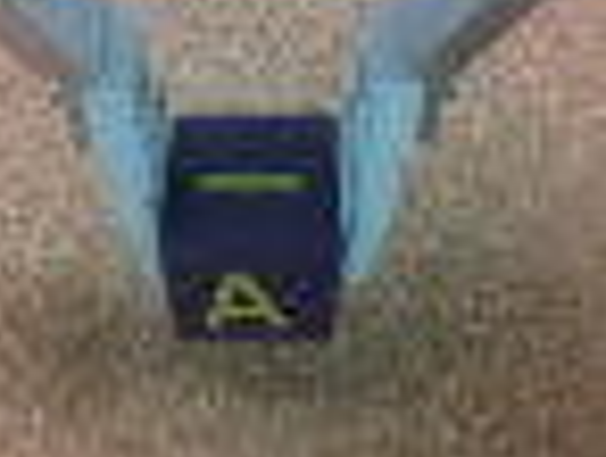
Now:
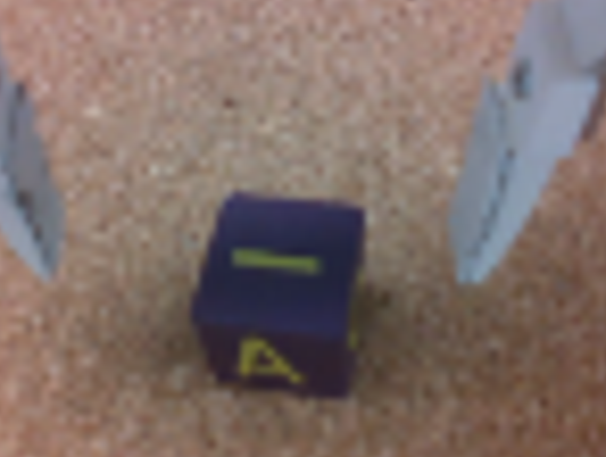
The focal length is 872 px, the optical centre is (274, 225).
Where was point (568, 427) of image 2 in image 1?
[496, 318]
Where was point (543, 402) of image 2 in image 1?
[476, 297]
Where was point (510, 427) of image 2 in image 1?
[447, 317]
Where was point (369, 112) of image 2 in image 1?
[326, 45]
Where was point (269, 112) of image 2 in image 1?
[235, 38]
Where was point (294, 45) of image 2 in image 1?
out of view
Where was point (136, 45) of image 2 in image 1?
out of view
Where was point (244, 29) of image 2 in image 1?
out of view
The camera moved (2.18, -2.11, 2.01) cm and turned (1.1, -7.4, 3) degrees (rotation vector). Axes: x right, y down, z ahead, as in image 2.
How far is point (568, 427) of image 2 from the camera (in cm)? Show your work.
Match in image 1: (496, 318)
Lens distortion: small
With the camera's turn undone = (496, 318) rotated by (-1.1, 7.4, -3) degrees = (627, 324)
Shift in y = 324 − 427 = -103 px
Pixels from centre = 324 − 225 = 99 px
Depth = (focal length × move down − pixels from centre × move ahead) ÷ shift = (872 × (-2.11) − 99 × 2.01) ÷ (-103) = (-1839.92 − 198.99) ÷ (-103) = -2038.91 ÷ (-103) = 19.8 cm
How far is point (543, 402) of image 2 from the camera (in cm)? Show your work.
Match in image 1: (476, 297)
Lens distortion: small
With the camera's turn undone = (476, 297) rotated by (-1.1, 7.4, -3) degrees = (604, 303)
Shift in y = 303 − 402 = -99 px
Pixels from centre = 303 − 225 = 78 px
Depth = (focal length × move down − pixels from centre × move ahead) ÷ shift = (872 × (-2.11) − 78 × 2.01) ÷ (-99) = (-1839.92 − 156.78) ÷ (-99) = -1996.7 ÷ (-99) = 20.2 cm
